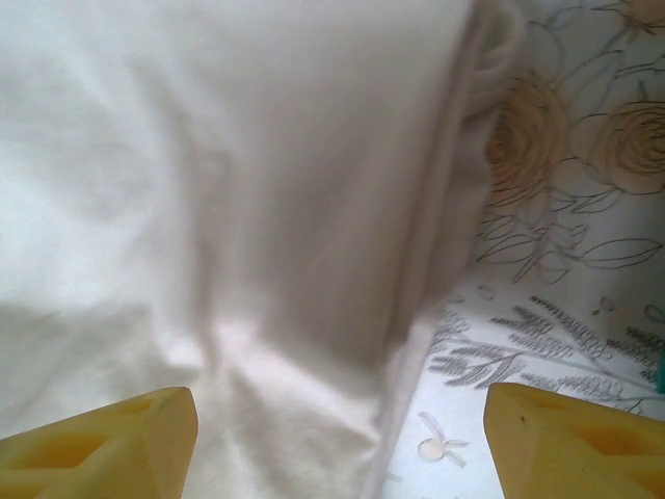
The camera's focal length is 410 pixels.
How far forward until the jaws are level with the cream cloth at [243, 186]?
6.5 centimeters
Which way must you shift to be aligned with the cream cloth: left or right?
left
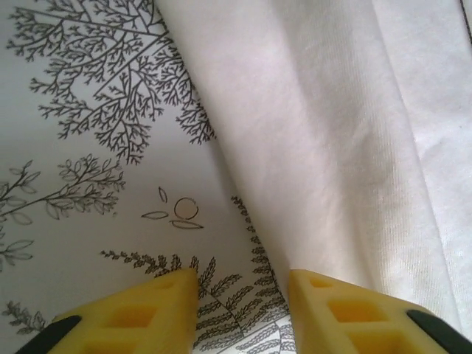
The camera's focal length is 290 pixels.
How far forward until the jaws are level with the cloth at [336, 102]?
3.4 centimeters
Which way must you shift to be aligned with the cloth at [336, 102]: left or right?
right
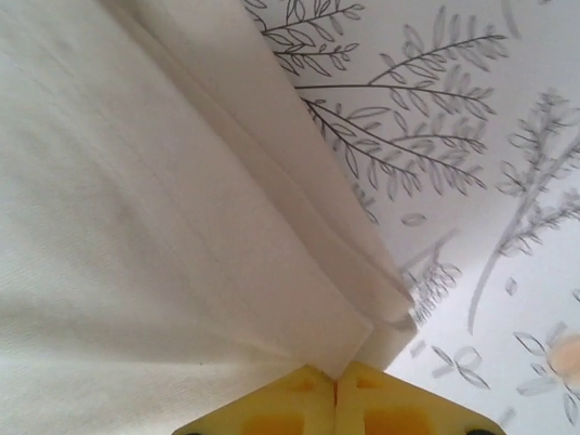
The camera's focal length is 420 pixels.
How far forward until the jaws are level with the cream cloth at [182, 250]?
1.8 centimeters
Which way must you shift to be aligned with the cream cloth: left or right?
left
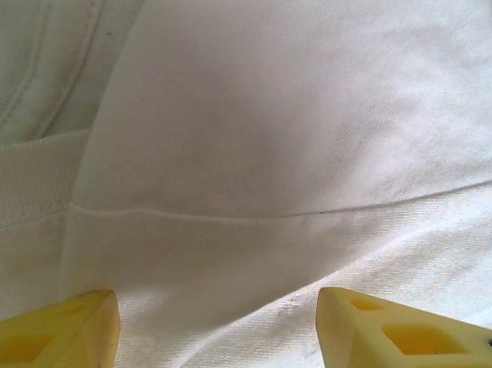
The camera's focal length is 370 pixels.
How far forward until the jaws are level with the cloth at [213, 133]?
2.3 centimeters
